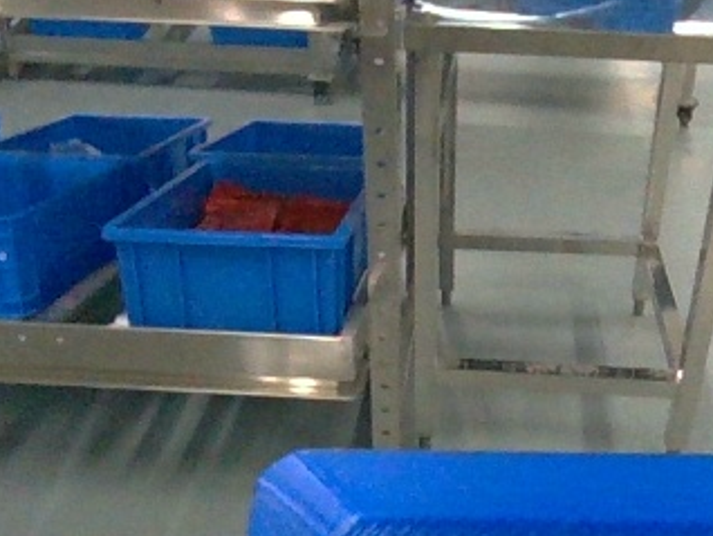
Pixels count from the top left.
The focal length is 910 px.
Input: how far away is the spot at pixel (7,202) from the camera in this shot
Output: 184.7 centimetres
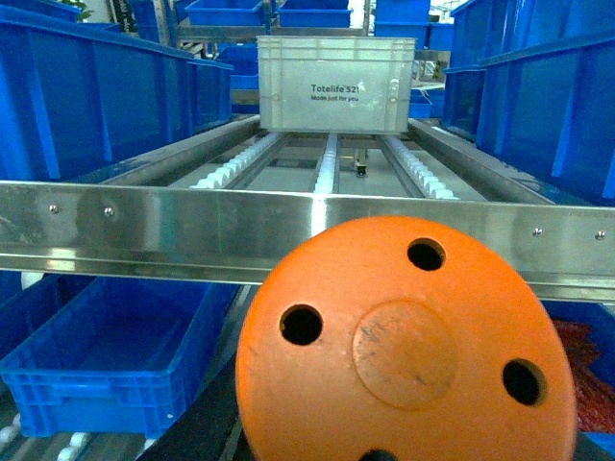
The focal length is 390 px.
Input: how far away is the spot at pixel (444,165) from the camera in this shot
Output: 73.3 centimetres
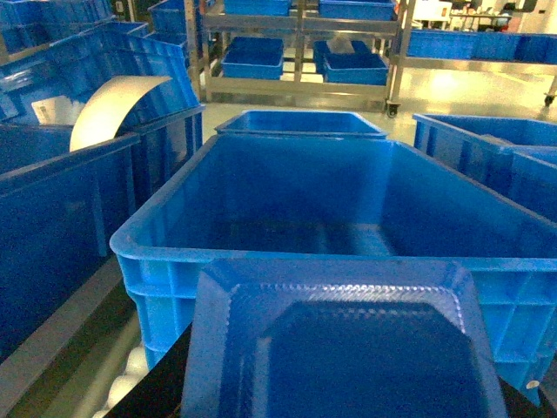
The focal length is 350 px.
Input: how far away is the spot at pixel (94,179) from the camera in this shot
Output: 44.9 centimetres
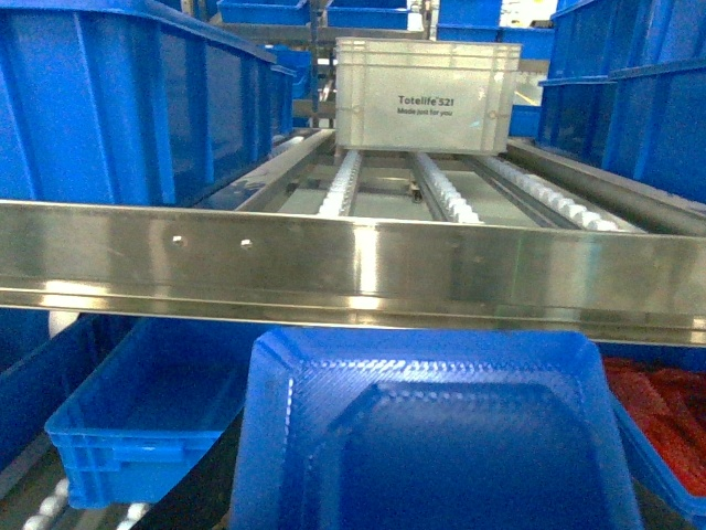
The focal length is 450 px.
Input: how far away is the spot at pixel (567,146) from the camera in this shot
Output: 100.5 centimetres
